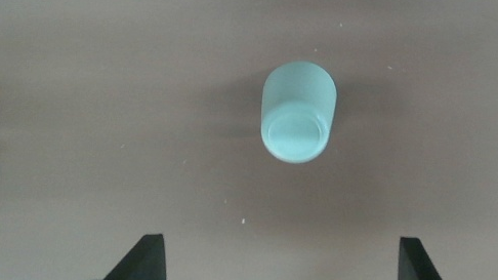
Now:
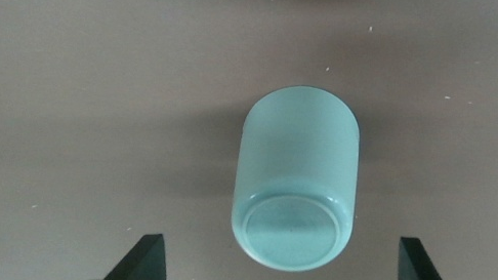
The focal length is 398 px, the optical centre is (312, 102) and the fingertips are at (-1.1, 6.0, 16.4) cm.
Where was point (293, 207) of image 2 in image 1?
[296, 121]
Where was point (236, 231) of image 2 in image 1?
[263, 135]
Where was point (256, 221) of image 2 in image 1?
[275, 128]
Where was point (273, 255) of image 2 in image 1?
[284, 151]
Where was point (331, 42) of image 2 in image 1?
[321, 34]
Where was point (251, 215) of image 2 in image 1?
[273, 125]
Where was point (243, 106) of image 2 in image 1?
[261, 74]
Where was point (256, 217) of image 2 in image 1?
[275, 126]
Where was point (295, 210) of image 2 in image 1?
[297, 122]
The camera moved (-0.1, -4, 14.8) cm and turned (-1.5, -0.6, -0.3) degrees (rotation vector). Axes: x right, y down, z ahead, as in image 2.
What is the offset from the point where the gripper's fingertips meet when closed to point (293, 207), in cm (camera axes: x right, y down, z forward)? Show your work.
In image 1: (296, 121)
Lens distortion: small
Corrected for the turn = (296, 121) rotated by (1.5, 0.6, 0.3) degrees = (300, 110)
Parallax in y = 110 − 207 = -97 px
Pixels from centre = 110 − 102 = 8 px
Depth = (focal length × move down − pixels from centre × move ahead) / parallax = (398 × (-4) − 8 × 14.8) / (-97) = (-1592 − 118.4) / (-97) = -1710.4 / (-97) = 17.6 cm
Right of the camera = (x − centre x) × depth / focal length = (293 − 312) × 17.6 / 398 = -0.8 cm
Down from the camera = (y − centre y) × depth / focal length = (207 − 102) × 17.6 / 398 = 4.6 cm
From the fingertips = (right, down, depth) − fingertips = (-0.8, 4.6, 17.6) − (-1.1, 6.0, 16.4) = (0.3, -1.4, 1.2) cm
Between the fingers? maybe
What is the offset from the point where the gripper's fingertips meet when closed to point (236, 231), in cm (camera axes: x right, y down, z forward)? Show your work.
In image 1: (263, 135)
Lens distortion: small
Corrected for the turn = (263, 135) rotated by (1.5, 0.6, 0.3) degrees = (267, 124)
Parallax in y = 124 − 231 = -107 px
Pixels from centre = 124 − 102 = 22 px
Depth = (focal length × move down − pixels from centre × move ahead) / parallax = (398 × (-4) − 22 × 14.8) / (-107) = (-1592 − 325.6) / (-107) = -1917.6 / (-107) = 17.9 cm
Right of the camera = (x − centre x) × depth / focal length = (236 − 312) × 17.9 / 398 = -3.4 cm
Down from the camera = (y − centre y) × depth / focal length = (231 − 102) × 17.9 / 398 = 5.8 cm
From the fingertips = (right, down, depth) − fingertips = (-3.4, 5.8, 17.9) − (-1.1, 6.0, 16.4) = (-2.3, -0.2, 1.5) cm
Between the fingers? no
